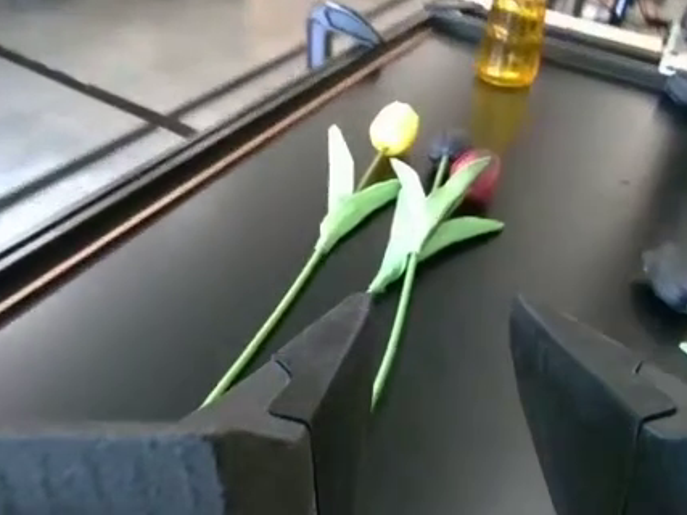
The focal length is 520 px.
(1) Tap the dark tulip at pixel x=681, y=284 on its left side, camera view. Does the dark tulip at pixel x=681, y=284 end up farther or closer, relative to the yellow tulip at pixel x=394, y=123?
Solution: Farther
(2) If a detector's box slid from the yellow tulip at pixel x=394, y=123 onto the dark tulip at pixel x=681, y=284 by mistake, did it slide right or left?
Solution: Right
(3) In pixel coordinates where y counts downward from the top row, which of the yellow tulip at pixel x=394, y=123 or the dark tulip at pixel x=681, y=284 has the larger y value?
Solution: The dark tulip
